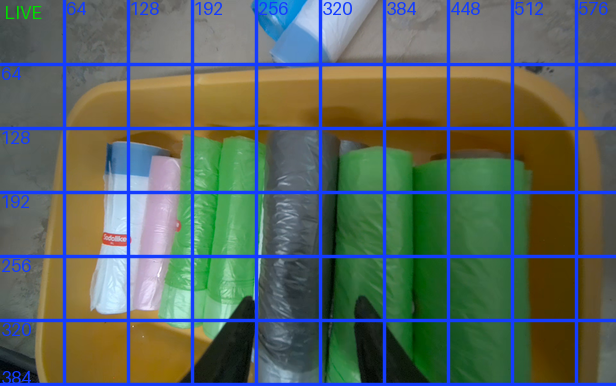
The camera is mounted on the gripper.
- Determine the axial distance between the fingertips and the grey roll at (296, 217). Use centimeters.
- 3.6 cm
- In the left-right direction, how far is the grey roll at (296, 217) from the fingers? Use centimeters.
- left: 0.5 cm
